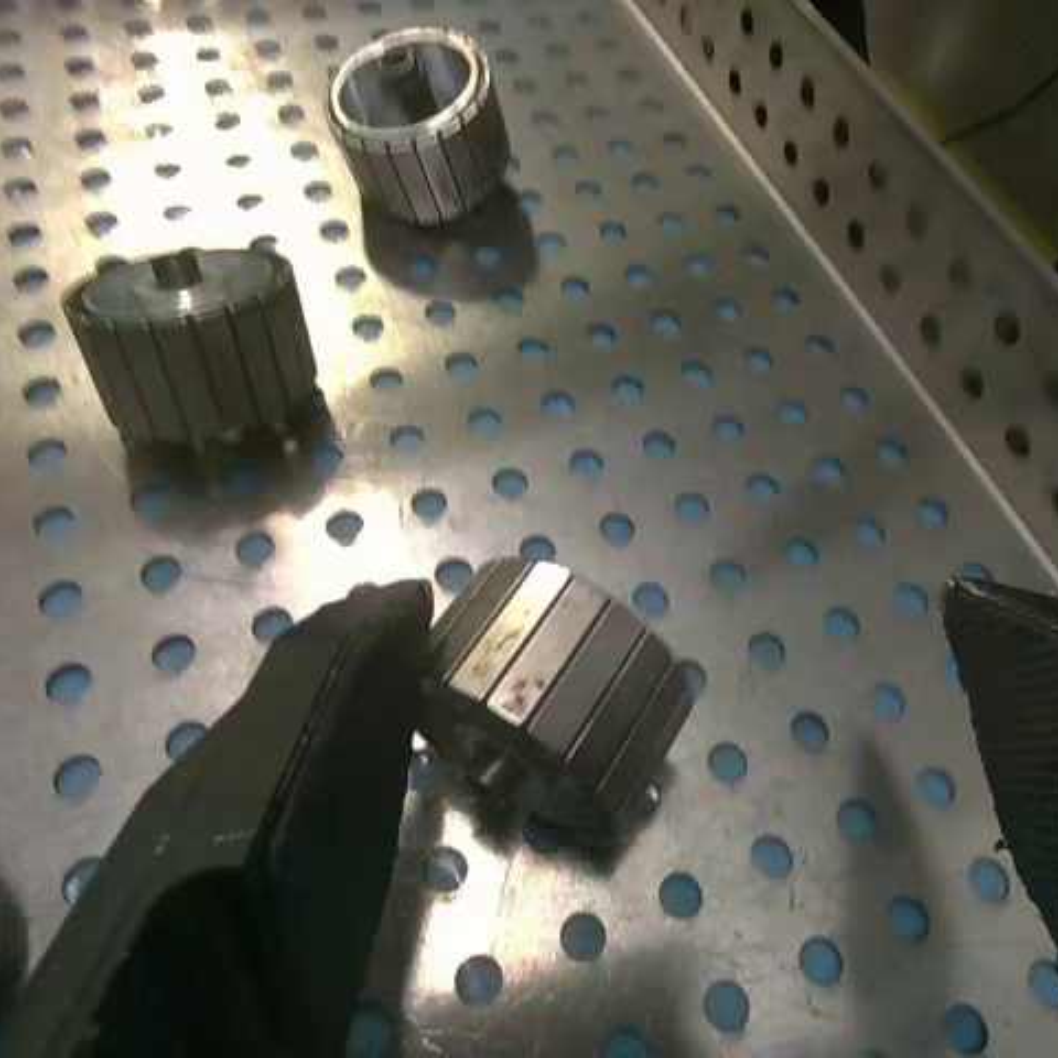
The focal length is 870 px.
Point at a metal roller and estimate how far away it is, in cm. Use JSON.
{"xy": [413, 104], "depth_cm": 18.8}
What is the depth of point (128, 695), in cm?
12.7
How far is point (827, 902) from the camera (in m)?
0.121
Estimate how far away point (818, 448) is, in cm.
16.7
